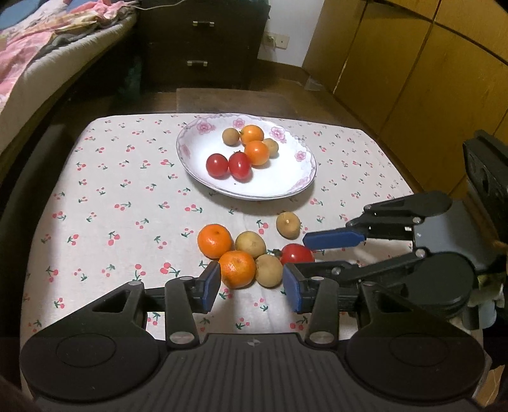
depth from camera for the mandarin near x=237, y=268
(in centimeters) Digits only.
19.4
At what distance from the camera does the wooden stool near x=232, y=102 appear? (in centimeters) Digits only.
46.8
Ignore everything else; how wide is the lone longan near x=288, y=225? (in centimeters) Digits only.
2.7
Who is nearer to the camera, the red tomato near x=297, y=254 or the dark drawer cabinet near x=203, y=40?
red tomato
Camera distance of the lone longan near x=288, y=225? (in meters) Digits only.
0.245
